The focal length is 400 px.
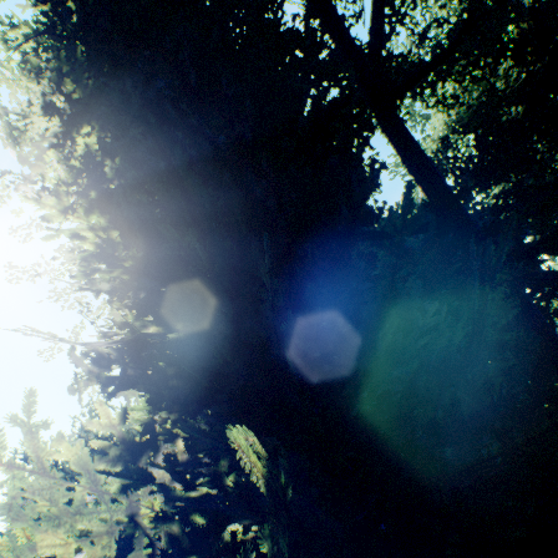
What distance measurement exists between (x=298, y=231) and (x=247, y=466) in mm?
4953

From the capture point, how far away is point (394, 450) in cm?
414

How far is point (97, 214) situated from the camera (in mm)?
7053

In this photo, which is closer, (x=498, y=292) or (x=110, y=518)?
(x=498, y=292)

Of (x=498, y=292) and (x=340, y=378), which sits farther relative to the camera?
(x=340, y=378)

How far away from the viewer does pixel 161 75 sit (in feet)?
22.8

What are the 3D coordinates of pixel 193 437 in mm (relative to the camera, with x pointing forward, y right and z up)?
(6583, -1497, -2773)

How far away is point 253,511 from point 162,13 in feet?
26.5

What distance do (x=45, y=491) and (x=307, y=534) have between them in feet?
11.2

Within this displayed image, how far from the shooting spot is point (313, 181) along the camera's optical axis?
21.3 ft

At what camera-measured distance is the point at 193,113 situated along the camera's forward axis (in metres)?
7.15

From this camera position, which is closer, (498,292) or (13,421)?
(498,292)

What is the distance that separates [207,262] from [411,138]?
3.68m

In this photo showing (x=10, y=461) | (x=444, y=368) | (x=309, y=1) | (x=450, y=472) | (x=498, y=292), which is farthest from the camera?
(x=309, y=1)

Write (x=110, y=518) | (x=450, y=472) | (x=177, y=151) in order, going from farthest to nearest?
1. (x=177, y=151)
2. (x=110, y=518)
3. (x=450, y=472)

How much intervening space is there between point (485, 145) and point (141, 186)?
26899mm

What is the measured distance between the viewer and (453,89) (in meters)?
29.5

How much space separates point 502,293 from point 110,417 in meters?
4.52

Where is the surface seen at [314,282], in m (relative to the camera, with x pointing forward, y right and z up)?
(6.98, 0.58, -0.08)

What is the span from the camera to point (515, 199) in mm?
29320

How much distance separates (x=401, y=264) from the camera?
6034mm

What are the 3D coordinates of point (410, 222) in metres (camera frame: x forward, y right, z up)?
(5.82, 1.79, 0.75)

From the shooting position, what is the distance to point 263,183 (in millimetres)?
6732
